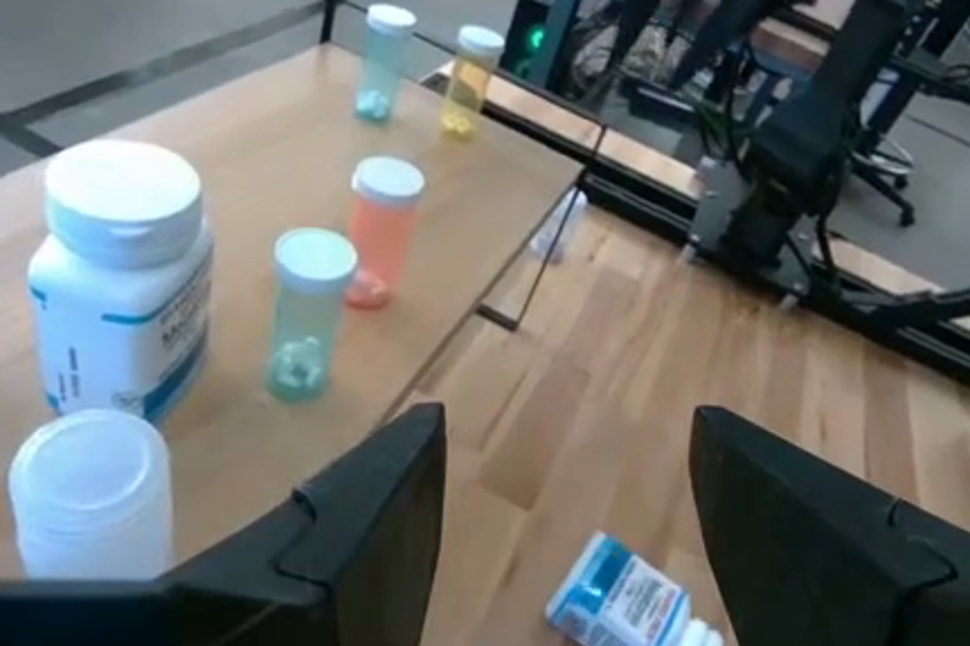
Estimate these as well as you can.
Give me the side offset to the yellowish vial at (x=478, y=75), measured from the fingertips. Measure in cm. Probably 3.3 centimetres left.
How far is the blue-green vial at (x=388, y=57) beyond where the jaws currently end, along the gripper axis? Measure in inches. About 13.5 inches, forward only.
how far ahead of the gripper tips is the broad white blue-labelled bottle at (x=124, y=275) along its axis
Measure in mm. Close to 95 millimetres.
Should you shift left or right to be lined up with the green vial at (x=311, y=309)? Left, as far as I can tell.
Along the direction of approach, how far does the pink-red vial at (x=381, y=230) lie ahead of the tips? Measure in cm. 18.6 centimetres.
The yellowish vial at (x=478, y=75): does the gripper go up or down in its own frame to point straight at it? The gripper should go up.
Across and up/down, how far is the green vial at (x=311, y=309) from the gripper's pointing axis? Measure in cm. Shift 7.7 centimetres left and 2.5 centimetres down.
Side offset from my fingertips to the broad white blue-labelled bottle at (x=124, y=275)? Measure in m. Approximately 0.118 metres left.
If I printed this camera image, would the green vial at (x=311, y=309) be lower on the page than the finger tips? No.
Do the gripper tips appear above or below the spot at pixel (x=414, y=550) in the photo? The gripper tips appear above the spot at pixel (x=414, y=550) in the photo.
